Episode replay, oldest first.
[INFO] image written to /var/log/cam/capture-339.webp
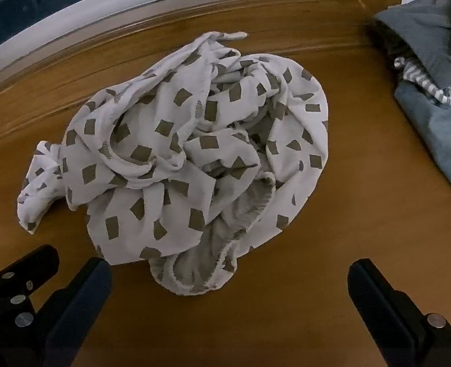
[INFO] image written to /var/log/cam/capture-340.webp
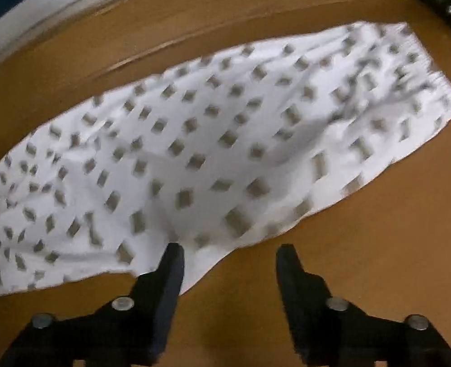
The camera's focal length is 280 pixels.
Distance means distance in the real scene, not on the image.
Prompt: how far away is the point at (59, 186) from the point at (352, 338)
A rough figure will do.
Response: Close to 25 centimeters.

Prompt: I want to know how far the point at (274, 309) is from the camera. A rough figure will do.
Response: Roughly 17 centimeters.

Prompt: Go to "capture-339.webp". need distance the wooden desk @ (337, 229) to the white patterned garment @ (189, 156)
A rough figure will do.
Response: That's roughly 13 centimeters.

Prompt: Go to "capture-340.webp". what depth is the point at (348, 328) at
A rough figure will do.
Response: 7 centimeters from the camera.

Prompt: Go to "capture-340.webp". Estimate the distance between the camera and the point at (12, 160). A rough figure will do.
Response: Its depth is about 23 centimeters.

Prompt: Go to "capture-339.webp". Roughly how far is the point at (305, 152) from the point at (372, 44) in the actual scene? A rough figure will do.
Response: They're about 29 centimeters apart.

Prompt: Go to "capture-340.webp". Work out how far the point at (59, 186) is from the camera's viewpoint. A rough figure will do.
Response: Depth: 22 centimeters.

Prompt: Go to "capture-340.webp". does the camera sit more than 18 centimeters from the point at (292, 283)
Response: nope

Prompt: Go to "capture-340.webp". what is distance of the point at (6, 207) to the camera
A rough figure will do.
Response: Its depth is about 22 centimeters.

